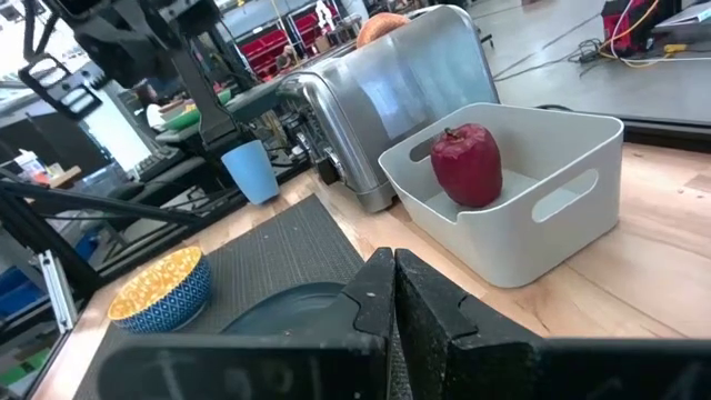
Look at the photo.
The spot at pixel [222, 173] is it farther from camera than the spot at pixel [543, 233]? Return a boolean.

True

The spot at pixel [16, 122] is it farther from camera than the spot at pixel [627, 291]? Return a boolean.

True

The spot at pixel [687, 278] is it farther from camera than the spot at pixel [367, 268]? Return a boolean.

True

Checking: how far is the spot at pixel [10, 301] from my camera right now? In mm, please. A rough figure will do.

~2136 millimeters.

